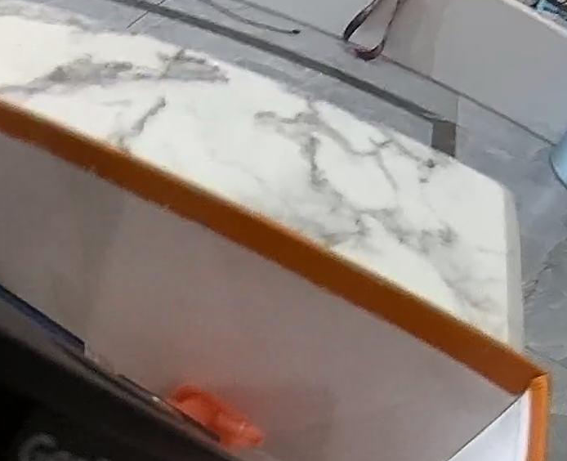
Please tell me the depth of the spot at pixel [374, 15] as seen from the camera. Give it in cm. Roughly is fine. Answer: about 154 centimetres
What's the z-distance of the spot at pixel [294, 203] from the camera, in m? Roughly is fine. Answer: about 0.38 metres
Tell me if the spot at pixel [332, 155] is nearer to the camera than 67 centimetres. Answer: yes
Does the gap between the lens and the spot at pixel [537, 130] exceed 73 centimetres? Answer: yes
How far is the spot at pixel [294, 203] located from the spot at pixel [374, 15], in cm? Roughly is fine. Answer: about 131 centimetres
